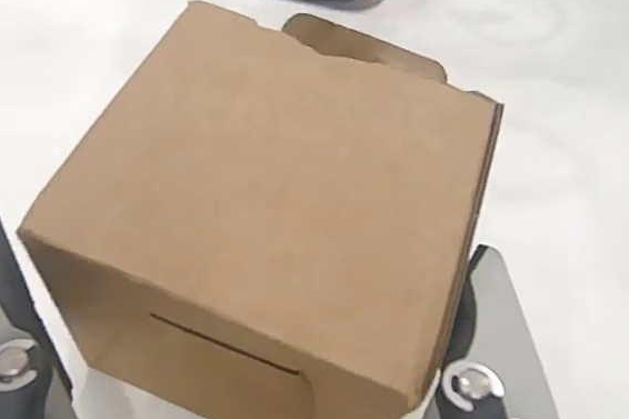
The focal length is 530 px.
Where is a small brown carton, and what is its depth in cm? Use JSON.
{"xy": [261, 205], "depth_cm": 10.2}
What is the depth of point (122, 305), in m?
0.106
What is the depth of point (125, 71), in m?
0.233
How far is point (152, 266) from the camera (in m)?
0.095
